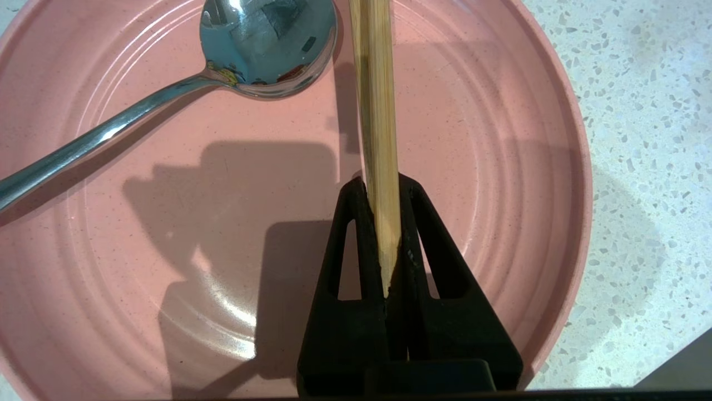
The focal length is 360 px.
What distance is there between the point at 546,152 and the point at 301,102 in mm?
94

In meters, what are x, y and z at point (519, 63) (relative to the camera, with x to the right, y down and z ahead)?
(0.061, -0.052, 0.133)

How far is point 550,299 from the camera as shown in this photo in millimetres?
119

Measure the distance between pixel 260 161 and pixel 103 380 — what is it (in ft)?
0.293

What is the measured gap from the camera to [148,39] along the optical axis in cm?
14.0

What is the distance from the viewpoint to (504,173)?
0.139 metres

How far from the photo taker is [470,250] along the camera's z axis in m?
0.139

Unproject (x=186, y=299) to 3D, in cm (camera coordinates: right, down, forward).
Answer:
(-6.2, 3.5, 13.4)

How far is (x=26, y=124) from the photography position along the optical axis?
121 mm

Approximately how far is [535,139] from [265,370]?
5.14 inches

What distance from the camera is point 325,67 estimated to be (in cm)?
14.5

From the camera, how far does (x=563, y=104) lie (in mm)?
124

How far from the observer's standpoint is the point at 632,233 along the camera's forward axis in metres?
0.146

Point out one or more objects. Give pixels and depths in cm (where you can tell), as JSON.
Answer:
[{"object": "pink plate", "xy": [500, 166], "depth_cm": 14.0}, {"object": "wooden chopsticks", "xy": [376, 111]}]
